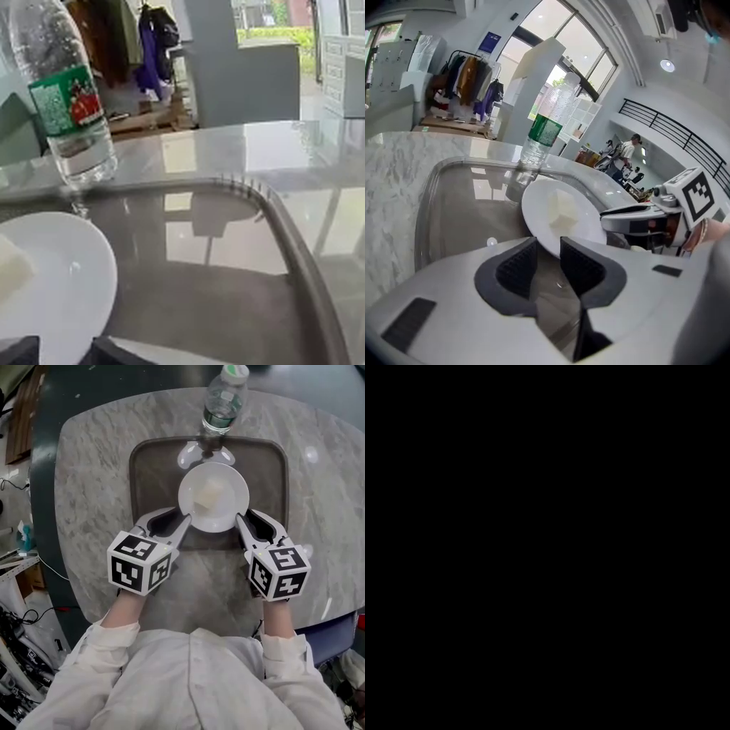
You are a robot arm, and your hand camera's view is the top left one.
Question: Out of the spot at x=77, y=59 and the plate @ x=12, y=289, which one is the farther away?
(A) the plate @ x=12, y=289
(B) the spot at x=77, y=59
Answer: B

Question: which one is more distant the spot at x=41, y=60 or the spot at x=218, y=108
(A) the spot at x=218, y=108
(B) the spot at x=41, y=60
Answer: A

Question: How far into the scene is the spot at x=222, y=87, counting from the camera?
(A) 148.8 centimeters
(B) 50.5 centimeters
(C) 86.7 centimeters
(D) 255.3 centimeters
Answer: A

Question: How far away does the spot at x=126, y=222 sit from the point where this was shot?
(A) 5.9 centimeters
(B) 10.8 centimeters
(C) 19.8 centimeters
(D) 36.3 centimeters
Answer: C

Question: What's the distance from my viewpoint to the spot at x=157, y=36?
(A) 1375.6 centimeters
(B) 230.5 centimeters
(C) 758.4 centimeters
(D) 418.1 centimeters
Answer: B

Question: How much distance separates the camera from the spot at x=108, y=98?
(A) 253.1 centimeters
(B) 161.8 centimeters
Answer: A

